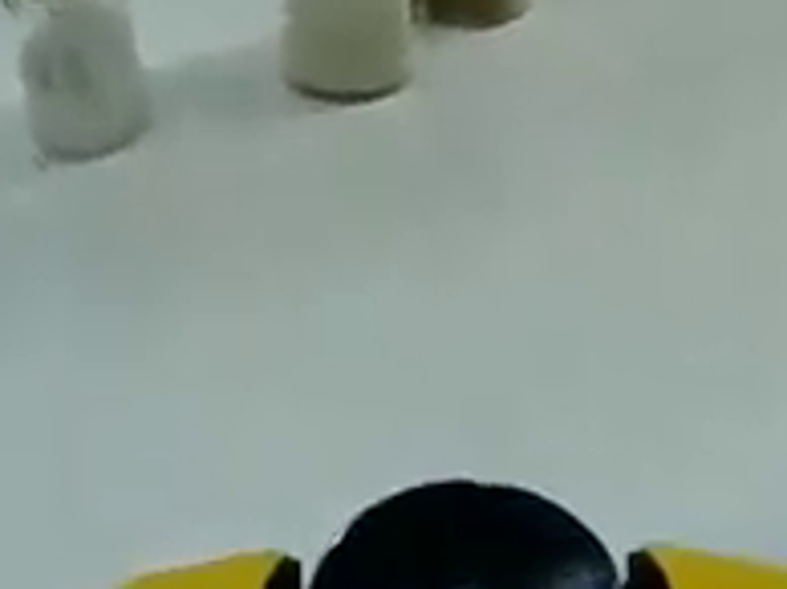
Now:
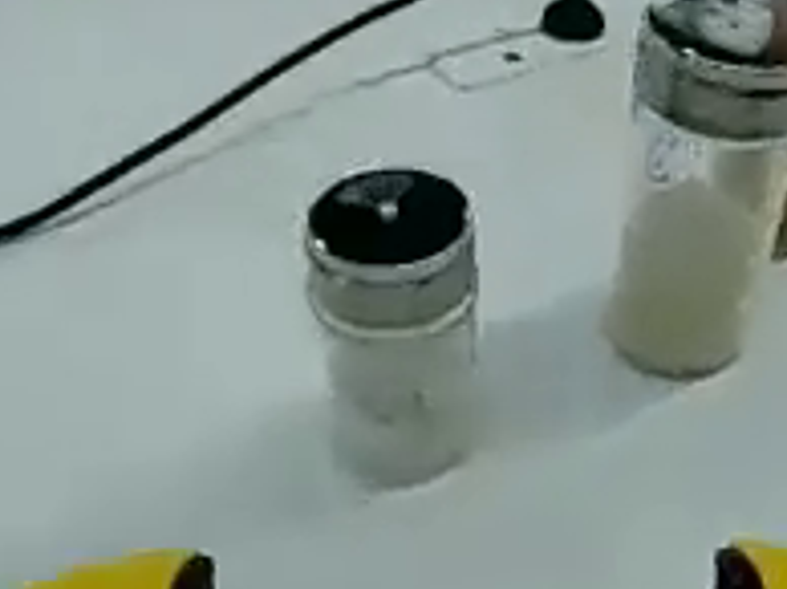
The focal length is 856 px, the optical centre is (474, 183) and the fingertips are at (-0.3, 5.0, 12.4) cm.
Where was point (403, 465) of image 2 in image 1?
[76, 137]
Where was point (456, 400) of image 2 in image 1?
[121, 82]
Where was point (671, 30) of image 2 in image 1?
out of view
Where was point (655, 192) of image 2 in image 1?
out of view
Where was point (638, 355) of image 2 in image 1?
[299, 79]
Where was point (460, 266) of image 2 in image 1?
out of view
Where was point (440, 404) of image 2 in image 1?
[98, 74]
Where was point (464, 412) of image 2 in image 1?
[130, 96]
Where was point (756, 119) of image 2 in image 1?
out of view
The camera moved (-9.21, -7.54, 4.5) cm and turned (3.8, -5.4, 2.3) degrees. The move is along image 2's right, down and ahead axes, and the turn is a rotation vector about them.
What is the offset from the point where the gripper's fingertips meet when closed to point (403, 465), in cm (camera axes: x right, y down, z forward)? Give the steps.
In image 1: (76, 137)
Lens distortion: large, but it mostly cancels out here
With the camera's turn undone = (76, 137) rotated by (-3.8, 5.4, -2.3) degrees = (170, 208)
Parallax in y = 208 - 465 = -257 px
Pixels from centre = 208 - 183 = 25 px
Depth = (focal length * move down - pixels from centre * move ahead) / parallax = (856 * (-7.54) - 25 * 4.5) / (-257) = (-6454.24 - 112.5) / (-257) = -6566.74 / (-257) = 25.6 cm
Right of the camera ≈ -2.2 cm
Down from the camera ≈ 8.7 cm
Offset = (right, down, depth) - fingertips = (-2.2, 8.7, 25.6) - (-0.3, 5.0, 12.4) = (-1.9, 3.7, 13.2) cm
Between the fingers? no
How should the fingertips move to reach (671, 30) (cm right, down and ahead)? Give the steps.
In image 1: out of view, so can't triangulate
Depth by eye ≈ 23.2 cm
Right of the camera ≈ 5.5 cm
Down from the camera ≈ -4.3 cm
Offset = (right, down, depth) - fingertips = (5.5, -4.3, 23.2) - (-0.3, 5.0, 12.4) = (5.8, -9.3, 10.8) cm
Between the fingers? no
